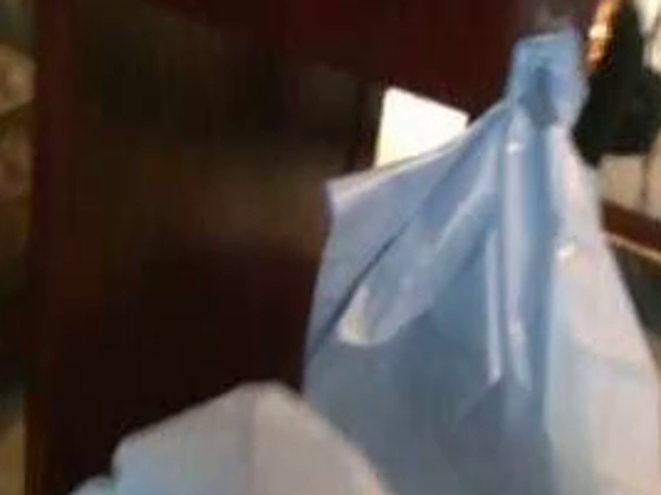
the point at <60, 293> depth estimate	30 in
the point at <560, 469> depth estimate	22 in
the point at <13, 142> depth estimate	44 in
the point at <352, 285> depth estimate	23 in
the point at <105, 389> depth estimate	31 in
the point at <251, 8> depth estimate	25 in
